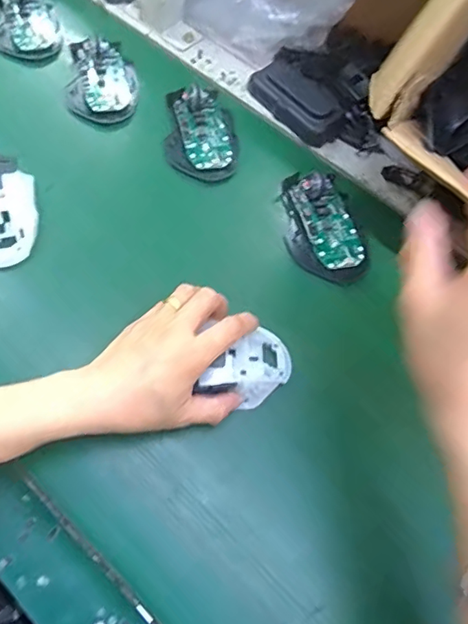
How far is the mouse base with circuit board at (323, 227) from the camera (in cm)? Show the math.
Endpoints: (295, 173), (343, 285)
Actual size ~ 11.2 cm
Size in pixels = sqrt((343 - 295)**2 + (285 - 173)**2) = 122 px
Focal length ~ 520 px
Distance = focal length * actual size / size in pixels = 520 * 11.2 / 122 = 47.7 cm
